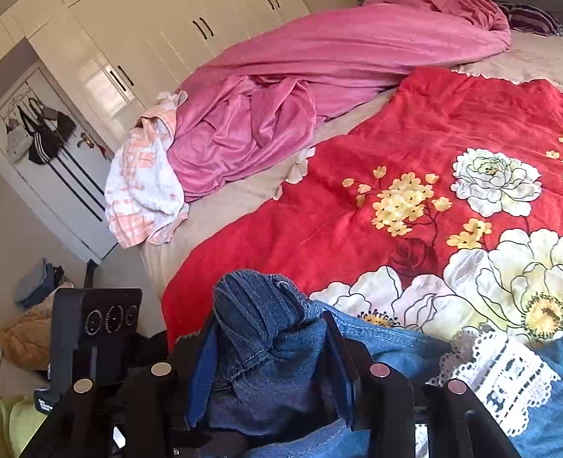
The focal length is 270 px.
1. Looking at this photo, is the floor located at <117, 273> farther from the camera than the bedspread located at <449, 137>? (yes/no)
Yes
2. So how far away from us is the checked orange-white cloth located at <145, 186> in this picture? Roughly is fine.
58 cm
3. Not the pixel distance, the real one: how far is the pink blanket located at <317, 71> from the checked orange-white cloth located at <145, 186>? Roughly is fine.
48 cm
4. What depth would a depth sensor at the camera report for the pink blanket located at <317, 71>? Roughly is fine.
55 cm
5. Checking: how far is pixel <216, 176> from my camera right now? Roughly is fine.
60 cm
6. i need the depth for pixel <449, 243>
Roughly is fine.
21 cm
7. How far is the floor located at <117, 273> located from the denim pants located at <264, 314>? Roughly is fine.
229 cm
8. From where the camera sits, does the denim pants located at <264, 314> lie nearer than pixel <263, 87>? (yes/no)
Yes
